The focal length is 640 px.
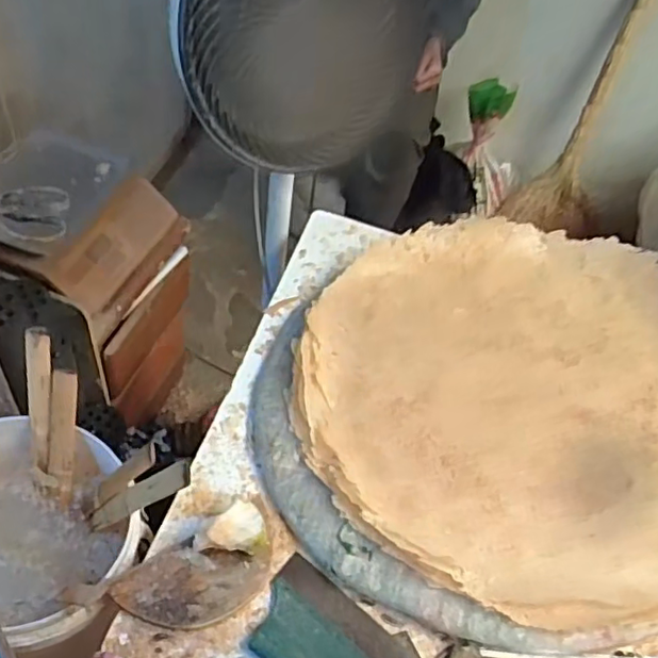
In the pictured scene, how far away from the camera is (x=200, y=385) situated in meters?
1.702

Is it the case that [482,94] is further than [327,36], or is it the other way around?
[482,94]

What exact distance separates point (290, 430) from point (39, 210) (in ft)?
1.467

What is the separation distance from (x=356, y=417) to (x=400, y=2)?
47.0 centimetres

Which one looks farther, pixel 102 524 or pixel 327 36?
pixel 327 36

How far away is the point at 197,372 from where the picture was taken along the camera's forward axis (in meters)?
1.723

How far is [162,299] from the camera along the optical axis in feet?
4.409

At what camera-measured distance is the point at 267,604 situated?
659 mm

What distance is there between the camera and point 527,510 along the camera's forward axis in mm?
777

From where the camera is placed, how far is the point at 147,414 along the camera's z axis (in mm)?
1536

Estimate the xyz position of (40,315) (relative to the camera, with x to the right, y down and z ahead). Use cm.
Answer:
(-47.0, -1.3, 102.5)

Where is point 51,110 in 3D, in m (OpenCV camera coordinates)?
(-0.679, -0.494, 1.649)

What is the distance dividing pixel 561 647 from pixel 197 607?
1.307 feet

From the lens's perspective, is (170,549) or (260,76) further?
(260,76)

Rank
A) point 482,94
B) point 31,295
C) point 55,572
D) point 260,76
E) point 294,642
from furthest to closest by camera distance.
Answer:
point 482,94, point 31,295, point 260,76, point 55,572, point 294,642

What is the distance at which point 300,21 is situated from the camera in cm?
82.0

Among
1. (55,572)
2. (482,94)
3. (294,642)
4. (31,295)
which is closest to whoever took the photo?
(294,642)

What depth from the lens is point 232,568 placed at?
66.7 cm

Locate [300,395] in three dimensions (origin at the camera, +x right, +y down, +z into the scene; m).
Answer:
(-0.040, 0.093, 0.819)

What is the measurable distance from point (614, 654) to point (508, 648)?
0.125m

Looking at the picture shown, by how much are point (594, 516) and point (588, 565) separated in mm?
72

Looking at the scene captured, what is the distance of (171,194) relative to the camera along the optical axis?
213.5cm

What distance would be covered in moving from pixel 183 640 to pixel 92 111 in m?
1.541
